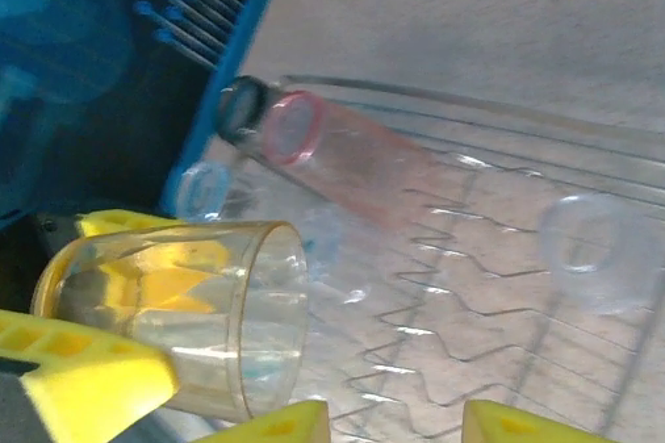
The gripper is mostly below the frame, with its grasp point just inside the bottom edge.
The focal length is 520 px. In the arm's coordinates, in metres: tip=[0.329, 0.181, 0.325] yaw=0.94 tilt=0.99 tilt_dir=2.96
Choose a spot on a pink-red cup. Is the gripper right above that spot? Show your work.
Pink-red cup: pixel (348, 151)
Going straight down, the gripper lands at: (660, 441)
Error right in the picture ≈ -0.166 m
Error up in the picture ≈ 0.214 m
Picture right, in the arm's axes = (cos(yaw), sin(yaw)) = (cos(0.94), sin(0.94)) = (0.590, 0.808)
Picture up, in the arm's axes = (-sin(yaw), cos(yaw)) = (-0.808, 0.590)
Move = error right × picture right + error up × picture up = -0.166 × (0.590, 0.808) + 0.214 × (-0.808, 0.590) = (-0.271, -0.008) m
New position = tip + move = (0.329, 0.181) + (-0.271, -0.008) = (0.058, 0.173) m
Distance to move = √((-0.271)² + (-0.008)²) = 0.271 m
Lined up (within 0.02 m)? 0.271 ≥ 0.02, so no
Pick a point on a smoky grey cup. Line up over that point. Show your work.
Smoky grey cup: pixel (243, 108)
Going straight down, the gripper lands at: (660, 441)
Error right in the picture ≈ -0.244 m
Error up in the picture ≈ 0.261 m
Picture right, in the arm's axes = (cos(yaw), sin(yaw)) = (cos(0.94), sin(0.94)) = (0.590, 0.808)
Picture up, in the arm's axes = (-sin(yaw), cos(yaw)) = (-0.808, 0.590)
Move = error right × picture right + error up × picture up = -0.244 × (0.590, 0.808) + 0.261 × (-0.808, 0.590) = (-0.355, -0.043) m
New position = tip + move = (0.329, 0.181) + (-0.355, -0.043) = (-0.026, 0.138) m
Distance to move = √((-0.355)² + (-0.043)²) = 0.358 m
Lined up to begin with (within 0.02 m)? 0.358 ≥ 0.02, so no
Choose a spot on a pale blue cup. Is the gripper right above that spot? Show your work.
Pale blue cup: pixel (205, 191)
Going straight down, the gripper lands at: (660, 441)
Error right in the picture ≈ -0.287 m
Error up in the picture ≈ 0.199 m
Picture right, in the arm's axes = (cos(yaw), sin(yaw)) = (cos(0.94), sin(0.94)) = (0.590, 0.808)
Picture up, in the arm's axes = (-sin(yaw), cos(yaw)) = (-0.808, 0.590)
Move = error right × picture right + error up × picture up = -0.287 × (0.590, 0.808) + 0.199 × (-0.808, 0.590) = (-0.330, -0.114) m
New position = tip + move = (0.329, 0.181) + (-0.330, -0.114) = (-0.001, 0.067) m
Distance to move = √((-0.330)² + (-0.114)²) = 0.349 m
Lined up (within 0.02 m)? 0.349 ≥ 0.02, so no
